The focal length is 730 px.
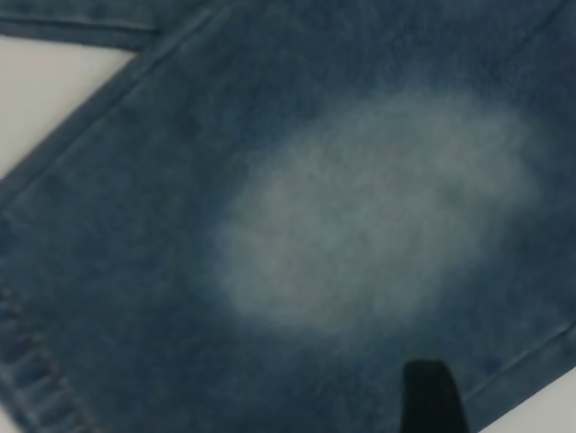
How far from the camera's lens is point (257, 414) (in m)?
0.29

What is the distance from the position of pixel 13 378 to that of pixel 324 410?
0.385 feet

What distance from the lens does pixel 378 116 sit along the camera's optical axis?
30.9 cm

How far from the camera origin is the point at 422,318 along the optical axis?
0.31 meters

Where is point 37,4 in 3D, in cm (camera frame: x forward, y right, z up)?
(30.1, -9.8, 8.3)

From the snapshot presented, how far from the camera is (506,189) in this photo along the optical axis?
320 millimetres

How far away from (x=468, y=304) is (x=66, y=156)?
6.87 inches

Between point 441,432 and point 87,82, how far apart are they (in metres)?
0.23

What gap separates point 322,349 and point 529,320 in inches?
3.65

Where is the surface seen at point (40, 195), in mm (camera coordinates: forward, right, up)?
(288, -94, 8)

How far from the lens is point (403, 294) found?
30.7 cm

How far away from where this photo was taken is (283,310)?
29.7 centimetres

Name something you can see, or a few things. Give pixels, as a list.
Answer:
- leg (373, 214)

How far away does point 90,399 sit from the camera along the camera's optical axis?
278mm

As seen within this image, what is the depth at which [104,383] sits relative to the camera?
28.0 centimetres
